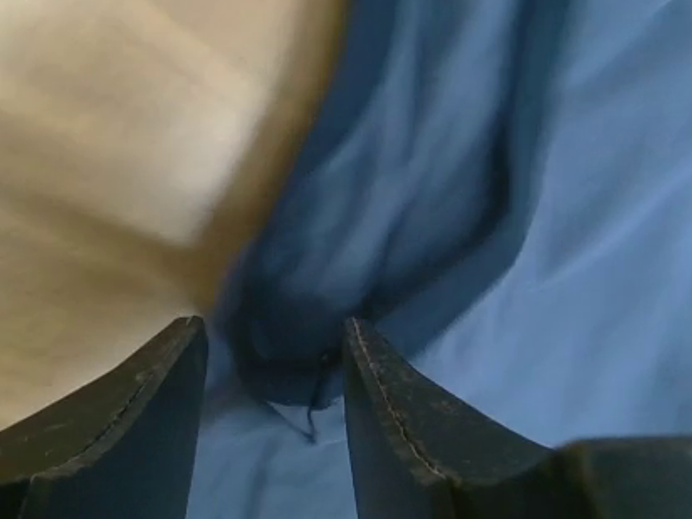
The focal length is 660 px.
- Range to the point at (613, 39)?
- 20.4cm.
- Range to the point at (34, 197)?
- 14.5cm.
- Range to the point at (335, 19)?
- 16.8cm.
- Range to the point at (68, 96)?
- 14.3cm.
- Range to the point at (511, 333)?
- 21.8cm.
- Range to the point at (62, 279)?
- 15.2cm.
